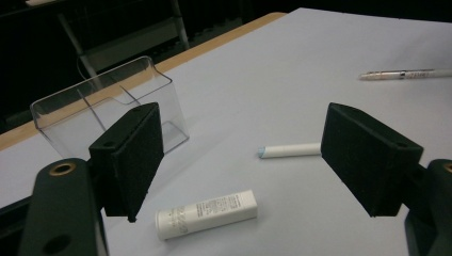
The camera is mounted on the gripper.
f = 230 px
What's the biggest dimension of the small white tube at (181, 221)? About 87 millimetres
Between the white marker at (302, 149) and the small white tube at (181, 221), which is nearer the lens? The small white tube
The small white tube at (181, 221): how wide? About 22 millimetres
